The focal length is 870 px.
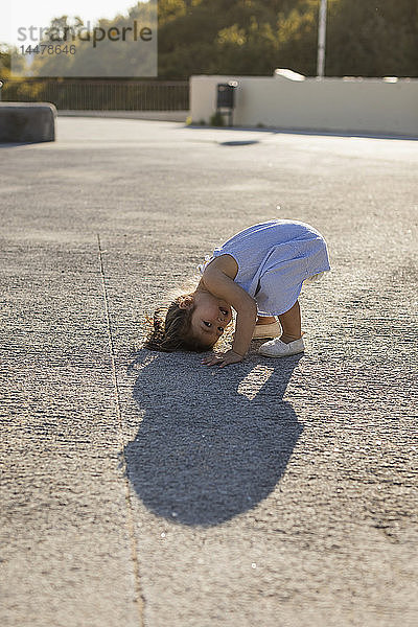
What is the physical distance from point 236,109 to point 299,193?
1809 cm

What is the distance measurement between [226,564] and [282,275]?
1921mm

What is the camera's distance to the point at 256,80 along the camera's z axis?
2680cm

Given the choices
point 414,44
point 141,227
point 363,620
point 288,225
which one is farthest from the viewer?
point 414,44

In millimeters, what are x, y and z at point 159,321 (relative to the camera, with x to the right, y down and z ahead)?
(-233, 37, 4074)

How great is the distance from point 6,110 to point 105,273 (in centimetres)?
1153

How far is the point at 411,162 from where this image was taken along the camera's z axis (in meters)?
14.2

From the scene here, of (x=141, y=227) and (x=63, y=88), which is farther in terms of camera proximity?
(x=63, y=88)

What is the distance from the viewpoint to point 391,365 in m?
3.88

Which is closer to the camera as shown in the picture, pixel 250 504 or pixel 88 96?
pixel 250 504

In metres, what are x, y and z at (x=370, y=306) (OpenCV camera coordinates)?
(0.91, -0.04, 4.89)

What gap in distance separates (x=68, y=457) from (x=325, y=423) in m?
0.94

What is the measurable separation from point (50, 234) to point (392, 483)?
498 centimetres

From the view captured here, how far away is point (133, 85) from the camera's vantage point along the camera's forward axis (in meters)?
34.3

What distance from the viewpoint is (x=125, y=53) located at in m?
55.8

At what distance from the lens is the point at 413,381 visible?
12.0 ft

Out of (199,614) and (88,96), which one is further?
(88,96)

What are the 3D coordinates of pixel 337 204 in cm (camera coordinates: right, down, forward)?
(136, -116, 923)

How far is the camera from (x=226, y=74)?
4569cm

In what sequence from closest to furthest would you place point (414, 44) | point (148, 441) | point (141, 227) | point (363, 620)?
point (363, 620)
point (148, 441)
point (141, 227)
point (414, 44)

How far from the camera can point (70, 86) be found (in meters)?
35.2

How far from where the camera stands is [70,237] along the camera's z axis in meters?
7.00

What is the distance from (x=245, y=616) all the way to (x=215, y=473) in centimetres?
73
